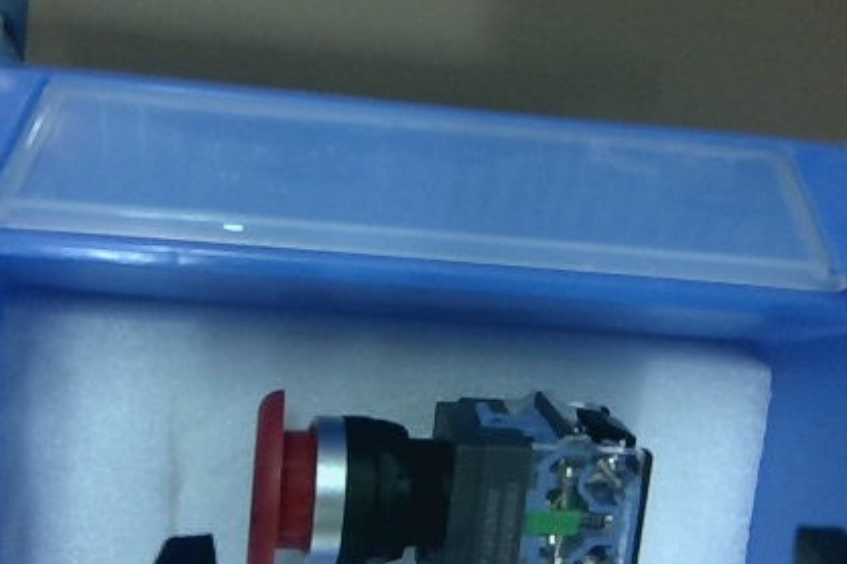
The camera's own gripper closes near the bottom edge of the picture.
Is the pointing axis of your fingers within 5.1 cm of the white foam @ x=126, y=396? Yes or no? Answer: no
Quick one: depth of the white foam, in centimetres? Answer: 20.6 cm
